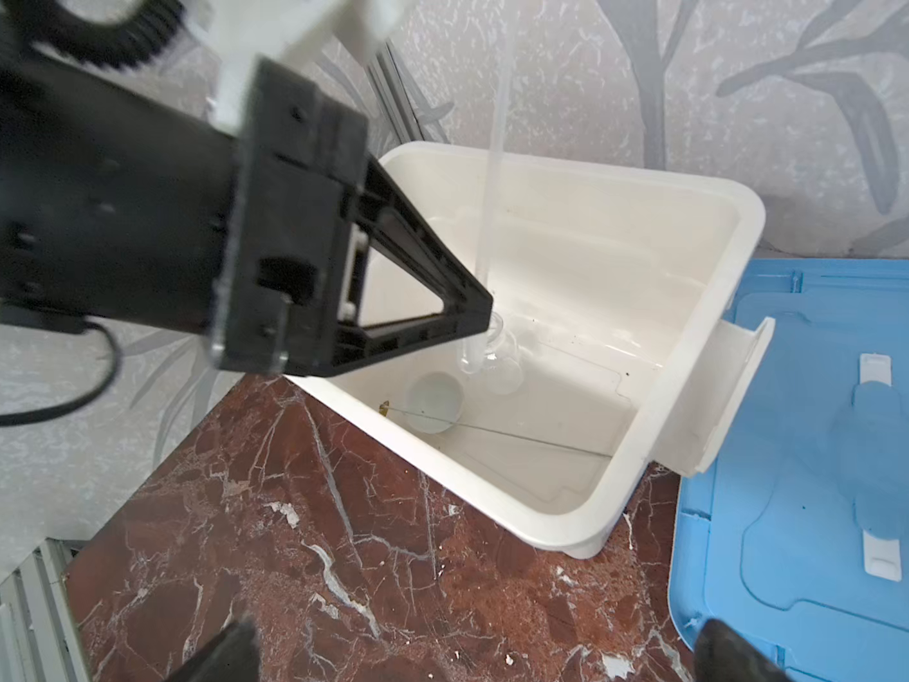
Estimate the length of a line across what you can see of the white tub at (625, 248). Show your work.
Actual span ≈ 24.3 cm
Edges: (442, 483), (732, 181)
Span in the image = √((732 − 442)² + (483 − 181)²) = 419 px
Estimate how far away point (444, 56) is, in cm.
55.3
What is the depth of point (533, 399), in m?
0.43
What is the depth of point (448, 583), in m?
0.37
